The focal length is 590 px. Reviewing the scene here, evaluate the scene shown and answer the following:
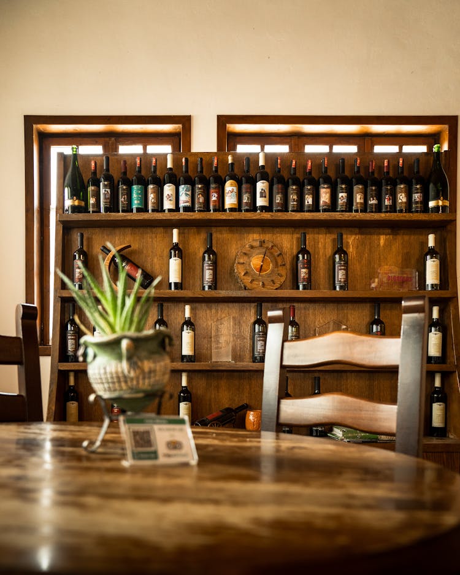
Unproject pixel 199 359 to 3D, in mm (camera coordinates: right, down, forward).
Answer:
(-156, 372, 3055)

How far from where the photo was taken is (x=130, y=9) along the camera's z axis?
3.54 m

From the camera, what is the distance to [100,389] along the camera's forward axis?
0.88 meters

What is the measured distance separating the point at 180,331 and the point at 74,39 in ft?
6.17

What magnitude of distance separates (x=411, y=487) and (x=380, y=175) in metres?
2.66

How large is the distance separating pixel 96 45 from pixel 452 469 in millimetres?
3016

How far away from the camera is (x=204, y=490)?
2.17 ft

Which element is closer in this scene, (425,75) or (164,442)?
(164,442)

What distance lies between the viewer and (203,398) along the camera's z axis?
9.96 feet

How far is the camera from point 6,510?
573mm

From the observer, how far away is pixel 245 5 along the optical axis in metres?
3.53

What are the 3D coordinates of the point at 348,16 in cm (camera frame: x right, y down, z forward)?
(70, -161, 353)

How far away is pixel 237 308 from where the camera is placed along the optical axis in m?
3.06

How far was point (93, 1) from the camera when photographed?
355cm

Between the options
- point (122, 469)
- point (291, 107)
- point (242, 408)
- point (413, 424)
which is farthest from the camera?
point (291, 107)

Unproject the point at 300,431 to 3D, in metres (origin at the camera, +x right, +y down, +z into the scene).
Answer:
(0.35, 0.72, 2.96)

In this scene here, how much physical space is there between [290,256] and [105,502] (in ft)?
8.34

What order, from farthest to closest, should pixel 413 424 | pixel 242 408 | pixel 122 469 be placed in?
pixel 242 408 → pixel 413 424 → pixel 122 469

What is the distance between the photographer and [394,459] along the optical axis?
2.85ft

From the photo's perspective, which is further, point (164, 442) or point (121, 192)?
point (121, 192)

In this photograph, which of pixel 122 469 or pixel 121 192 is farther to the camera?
pixel 121 192

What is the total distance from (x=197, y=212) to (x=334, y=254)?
2.40 ft

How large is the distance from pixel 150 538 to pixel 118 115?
3275 mm
